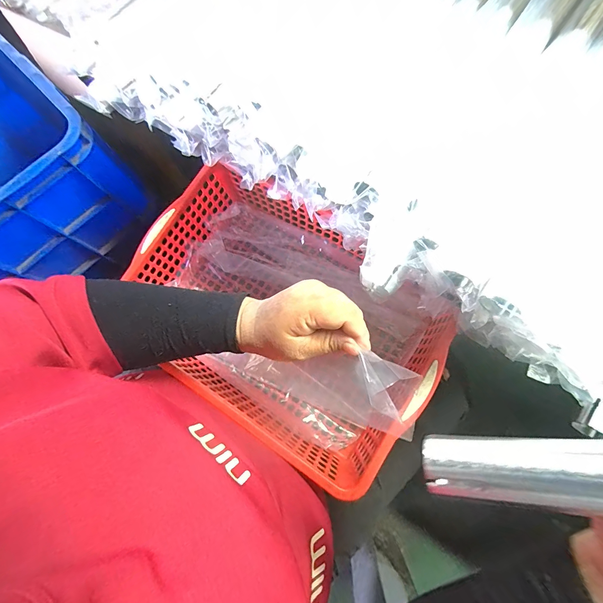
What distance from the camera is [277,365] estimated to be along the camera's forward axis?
0.42 m

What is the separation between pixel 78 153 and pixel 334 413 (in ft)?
1.77

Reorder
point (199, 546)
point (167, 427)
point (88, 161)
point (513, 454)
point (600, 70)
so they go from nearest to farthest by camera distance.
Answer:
point (513, 454)
point (199, 546)
point (167, 427)
point (600, 70)
point (88, 161)

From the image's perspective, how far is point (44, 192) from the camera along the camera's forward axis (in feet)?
1.57

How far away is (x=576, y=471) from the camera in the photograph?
13.1 centimetres

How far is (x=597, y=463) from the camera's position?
130mm

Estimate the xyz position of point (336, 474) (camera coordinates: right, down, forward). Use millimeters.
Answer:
(37, 183, 327)

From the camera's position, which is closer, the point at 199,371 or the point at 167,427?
the point at 167,427

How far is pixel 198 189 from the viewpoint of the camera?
0.42 metres

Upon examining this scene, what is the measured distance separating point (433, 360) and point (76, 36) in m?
1.03

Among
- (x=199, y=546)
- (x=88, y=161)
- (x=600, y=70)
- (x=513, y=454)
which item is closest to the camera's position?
(x=513, y=454)

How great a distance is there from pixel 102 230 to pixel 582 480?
717 millimetres

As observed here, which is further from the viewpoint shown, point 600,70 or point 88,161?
point 88,161

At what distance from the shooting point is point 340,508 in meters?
0.39

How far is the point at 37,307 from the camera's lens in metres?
0.27

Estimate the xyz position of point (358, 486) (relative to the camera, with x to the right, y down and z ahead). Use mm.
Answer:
(55, 178, 298)

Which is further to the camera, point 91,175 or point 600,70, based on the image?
point 91,175

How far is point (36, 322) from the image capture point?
26.0 cm

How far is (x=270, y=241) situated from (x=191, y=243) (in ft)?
0.38

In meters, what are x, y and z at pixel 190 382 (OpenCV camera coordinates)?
(-0.124, 0.091, 0.347)

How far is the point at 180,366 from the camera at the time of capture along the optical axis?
1.197 feet

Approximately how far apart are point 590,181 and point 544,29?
147 mm

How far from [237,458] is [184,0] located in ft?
1.98
